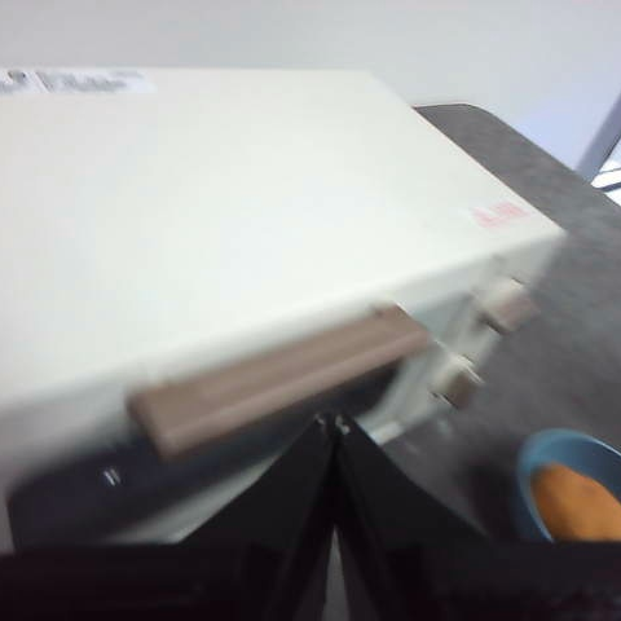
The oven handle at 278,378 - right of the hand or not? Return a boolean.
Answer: false
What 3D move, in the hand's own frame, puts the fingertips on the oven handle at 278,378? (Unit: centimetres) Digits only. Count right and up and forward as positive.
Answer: -2.3, -3.8, +10.8
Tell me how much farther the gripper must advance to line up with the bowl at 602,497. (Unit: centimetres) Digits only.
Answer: 24.0
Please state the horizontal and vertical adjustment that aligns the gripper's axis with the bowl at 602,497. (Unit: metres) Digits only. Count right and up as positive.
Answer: +0.189, -0.199
